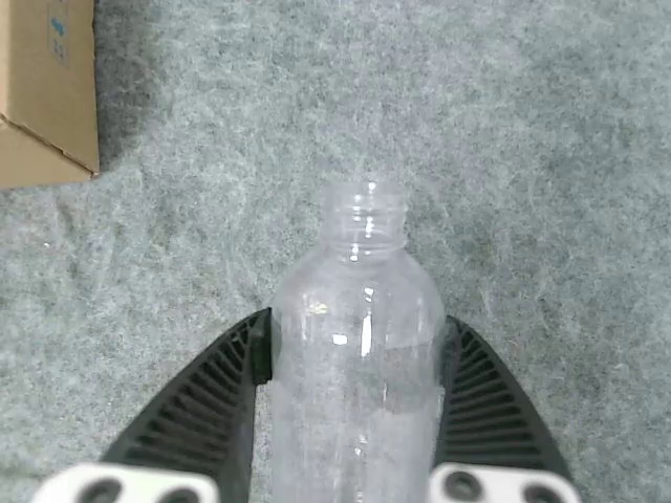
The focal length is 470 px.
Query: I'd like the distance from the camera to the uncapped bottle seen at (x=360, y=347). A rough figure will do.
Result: It's roughly 5 inches from the lens.
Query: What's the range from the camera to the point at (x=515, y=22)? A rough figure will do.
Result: 8 inches, roughly.
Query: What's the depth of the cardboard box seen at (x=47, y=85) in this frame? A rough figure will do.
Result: I'd say 6 inches.
